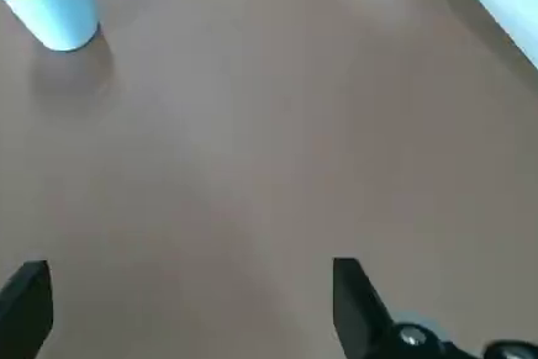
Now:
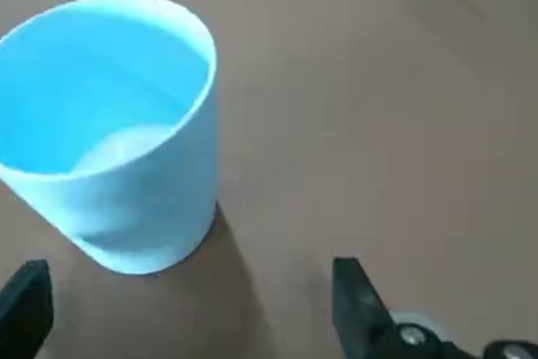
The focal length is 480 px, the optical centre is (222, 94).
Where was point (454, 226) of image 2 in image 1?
[195, 31]
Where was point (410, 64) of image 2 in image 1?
out of view
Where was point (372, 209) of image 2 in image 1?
[164, 25]
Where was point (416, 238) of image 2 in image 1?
[179, 36]
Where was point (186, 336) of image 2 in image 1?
[82, 71]
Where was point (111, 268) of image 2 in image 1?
[50, 48]
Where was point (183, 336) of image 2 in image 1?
[81, 71]
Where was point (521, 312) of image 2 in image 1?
[209, 59]
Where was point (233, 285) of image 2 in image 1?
[102, 54]
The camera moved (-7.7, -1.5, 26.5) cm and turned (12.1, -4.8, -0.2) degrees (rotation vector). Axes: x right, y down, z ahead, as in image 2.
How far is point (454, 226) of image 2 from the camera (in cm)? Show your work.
In image 1: (195, 31)
Lens distortion: small
Corrected for the turn = (195, 31) rotated by (-12.1, 4.8, 0.2) degrees = (235, 133)
Parallax in x = 235 - 454 = -219 px
Pixels from centre = 235 - 222 = 13 px
Depth = (focal length * move right - pixels from centre * move ahead) / parallax = (480 * (-7.7) - 13 * 26.5) / (-219) = (-3696 - 344.5) / (-219) = -4040.5 / (-219) = 18.4 cm
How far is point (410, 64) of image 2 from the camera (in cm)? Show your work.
In image 1: out of view, so can't triangulate
Depth ~ 24.7 cm
